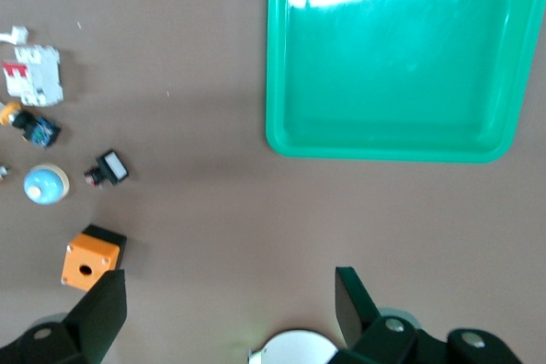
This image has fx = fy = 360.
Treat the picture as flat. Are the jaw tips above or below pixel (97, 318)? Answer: above
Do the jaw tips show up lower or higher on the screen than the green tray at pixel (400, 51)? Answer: lower
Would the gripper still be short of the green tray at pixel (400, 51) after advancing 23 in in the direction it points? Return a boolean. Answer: false
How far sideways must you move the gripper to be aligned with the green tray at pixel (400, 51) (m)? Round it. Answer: 0.21 to the right
